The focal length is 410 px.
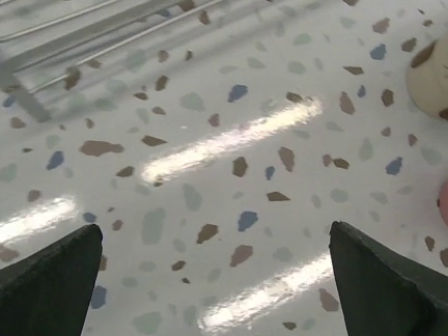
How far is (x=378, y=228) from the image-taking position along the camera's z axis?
0.325 metres

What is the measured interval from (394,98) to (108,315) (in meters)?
0.289

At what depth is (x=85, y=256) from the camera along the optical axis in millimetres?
132

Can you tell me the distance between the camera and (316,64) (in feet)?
1.119

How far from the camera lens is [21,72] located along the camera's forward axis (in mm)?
308

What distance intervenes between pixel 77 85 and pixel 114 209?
0.100m

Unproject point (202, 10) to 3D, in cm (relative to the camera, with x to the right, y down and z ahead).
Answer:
(-1.8, -13.2, 33.5)

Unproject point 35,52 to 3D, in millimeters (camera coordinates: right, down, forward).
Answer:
(-102, -63, 221)

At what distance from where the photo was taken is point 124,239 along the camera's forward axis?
0.299m

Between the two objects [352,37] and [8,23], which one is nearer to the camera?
[8,23]

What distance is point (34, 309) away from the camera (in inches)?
3.90

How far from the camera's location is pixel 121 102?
0.315 metres

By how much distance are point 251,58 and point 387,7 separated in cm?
14.0

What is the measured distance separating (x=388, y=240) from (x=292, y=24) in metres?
0.198

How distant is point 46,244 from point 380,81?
299 mm

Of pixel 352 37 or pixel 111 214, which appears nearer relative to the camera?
pixel 111 214

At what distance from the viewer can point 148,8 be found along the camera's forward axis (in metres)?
0.233

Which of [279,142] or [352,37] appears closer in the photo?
[279,142]

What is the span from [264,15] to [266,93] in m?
0.070

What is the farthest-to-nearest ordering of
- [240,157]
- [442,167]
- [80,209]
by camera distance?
[442,167]
[240,157]
[80,209]

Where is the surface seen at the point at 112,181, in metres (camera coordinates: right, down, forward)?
(-0.083, 0.010, 0.304)

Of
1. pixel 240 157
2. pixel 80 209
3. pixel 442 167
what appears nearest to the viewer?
pixel 80 209

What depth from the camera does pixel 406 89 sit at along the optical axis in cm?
34.9
